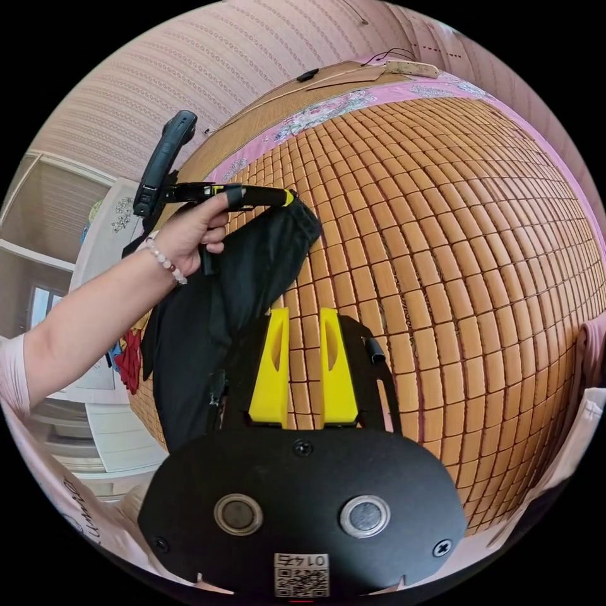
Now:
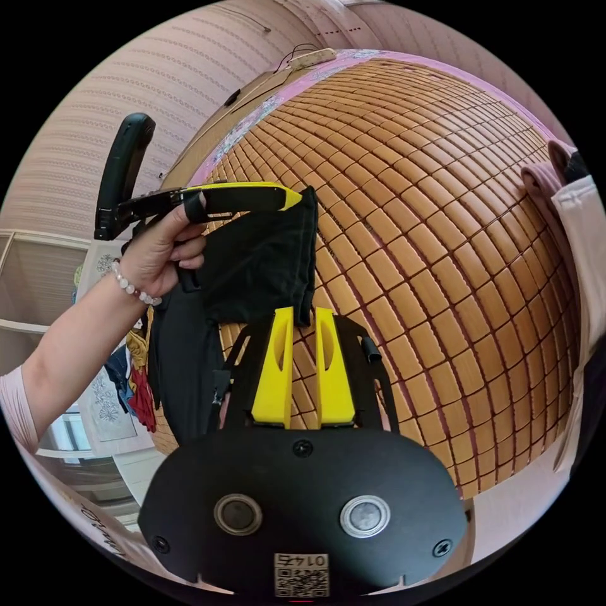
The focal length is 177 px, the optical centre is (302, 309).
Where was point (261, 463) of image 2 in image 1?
on the gripper
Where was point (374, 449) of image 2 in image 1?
on the gripper
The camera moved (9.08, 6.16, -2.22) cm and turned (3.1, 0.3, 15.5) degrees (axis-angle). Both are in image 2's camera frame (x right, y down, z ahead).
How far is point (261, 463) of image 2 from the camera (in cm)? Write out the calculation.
Same point in image 1: it moves with the camera, so can't triangulate
Depth ≈ 3.9 cm
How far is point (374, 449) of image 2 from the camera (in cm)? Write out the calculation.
Same point in image 1: it moves with the camera, so can't triangulate
Depth ≈ 4.2 cm
